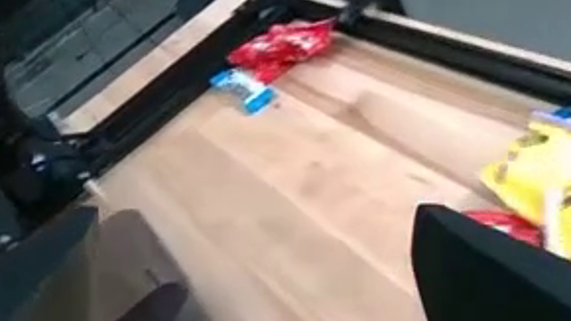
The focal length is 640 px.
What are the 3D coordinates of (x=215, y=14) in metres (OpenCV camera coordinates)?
(-0.098, -0.203, 0.873)

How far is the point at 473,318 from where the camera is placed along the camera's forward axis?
0.09m

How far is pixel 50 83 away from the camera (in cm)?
316.8

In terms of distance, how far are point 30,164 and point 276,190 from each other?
0.29 metres

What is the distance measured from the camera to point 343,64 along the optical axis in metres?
0.66

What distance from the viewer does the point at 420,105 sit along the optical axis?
0.57 meters

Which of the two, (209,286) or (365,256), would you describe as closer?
(365,256)

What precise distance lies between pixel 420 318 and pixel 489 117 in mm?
183

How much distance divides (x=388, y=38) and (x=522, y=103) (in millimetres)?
167

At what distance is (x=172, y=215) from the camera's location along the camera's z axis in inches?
23.75

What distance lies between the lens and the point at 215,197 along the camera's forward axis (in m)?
0.60

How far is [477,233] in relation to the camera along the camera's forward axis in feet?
0.31

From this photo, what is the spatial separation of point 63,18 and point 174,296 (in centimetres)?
339.6

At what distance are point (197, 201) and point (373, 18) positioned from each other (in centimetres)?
26.3

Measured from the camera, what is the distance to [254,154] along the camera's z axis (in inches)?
24.30

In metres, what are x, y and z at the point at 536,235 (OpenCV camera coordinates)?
(0.157, 0.047, 0.429)

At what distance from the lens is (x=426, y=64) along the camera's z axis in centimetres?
60.3

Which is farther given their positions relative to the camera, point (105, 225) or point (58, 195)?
point (58, 195)

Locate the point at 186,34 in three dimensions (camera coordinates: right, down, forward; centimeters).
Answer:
(-13.9, -17.5, 86.9)

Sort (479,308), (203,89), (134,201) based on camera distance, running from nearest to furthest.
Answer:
1. (479,308)
2. (134,201)
3. (203,89)

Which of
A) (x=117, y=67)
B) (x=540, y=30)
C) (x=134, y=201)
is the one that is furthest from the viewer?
(x=117, y=67)

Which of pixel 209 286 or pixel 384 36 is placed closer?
pixel 209 286

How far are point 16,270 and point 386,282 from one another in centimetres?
39.8
